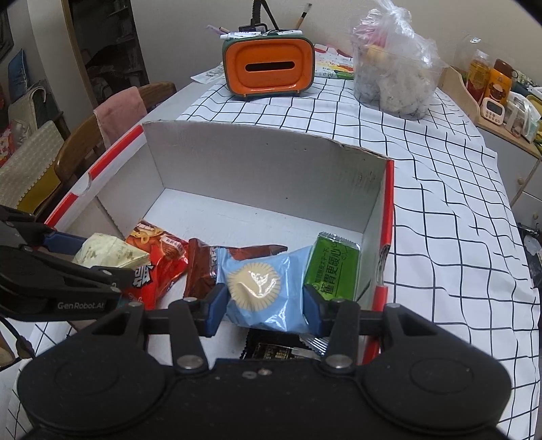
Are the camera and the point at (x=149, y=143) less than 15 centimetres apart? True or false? False.
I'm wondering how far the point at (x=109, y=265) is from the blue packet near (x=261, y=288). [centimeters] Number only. 13.3
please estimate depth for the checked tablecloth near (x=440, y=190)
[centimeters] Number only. 30.8
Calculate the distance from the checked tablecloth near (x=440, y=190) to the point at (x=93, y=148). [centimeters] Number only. 78.3
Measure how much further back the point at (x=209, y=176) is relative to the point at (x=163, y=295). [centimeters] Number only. 5.9
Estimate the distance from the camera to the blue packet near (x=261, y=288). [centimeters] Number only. 14.0
